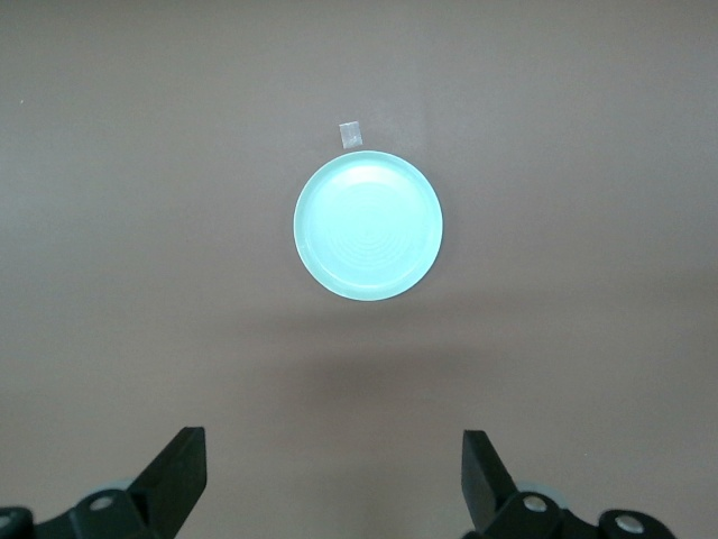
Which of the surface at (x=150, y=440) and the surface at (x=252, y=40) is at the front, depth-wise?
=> surface at (x=252, y=40)
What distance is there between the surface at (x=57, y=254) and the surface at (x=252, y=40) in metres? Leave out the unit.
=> 0.38
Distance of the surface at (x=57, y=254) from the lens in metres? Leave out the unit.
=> 0.57
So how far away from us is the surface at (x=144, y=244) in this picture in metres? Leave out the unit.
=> 0.56
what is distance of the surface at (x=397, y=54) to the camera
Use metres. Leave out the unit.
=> 0.51
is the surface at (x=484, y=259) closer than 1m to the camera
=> yes
